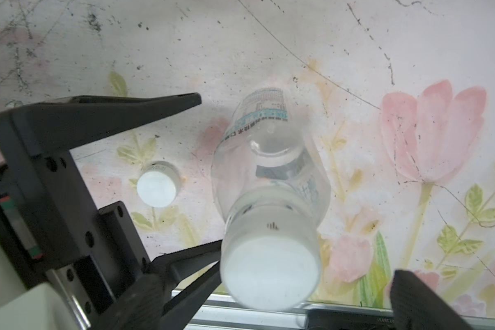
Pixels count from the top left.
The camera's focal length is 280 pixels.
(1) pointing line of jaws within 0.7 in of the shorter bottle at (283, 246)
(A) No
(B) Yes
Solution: B
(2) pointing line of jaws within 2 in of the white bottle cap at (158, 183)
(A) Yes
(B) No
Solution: B
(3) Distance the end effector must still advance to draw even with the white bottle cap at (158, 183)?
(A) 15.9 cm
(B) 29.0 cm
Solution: A
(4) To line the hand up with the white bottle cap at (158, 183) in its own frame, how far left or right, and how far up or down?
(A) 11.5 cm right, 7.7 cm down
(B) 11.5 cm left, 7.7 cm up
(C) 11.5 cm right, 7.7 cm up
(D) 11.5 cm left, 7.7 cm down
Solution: D
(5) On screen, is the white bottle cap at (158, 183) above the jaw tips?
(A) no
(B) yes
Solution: B
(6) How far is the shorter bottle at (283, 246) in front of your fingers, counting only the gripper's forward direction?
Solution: 1.1 cm
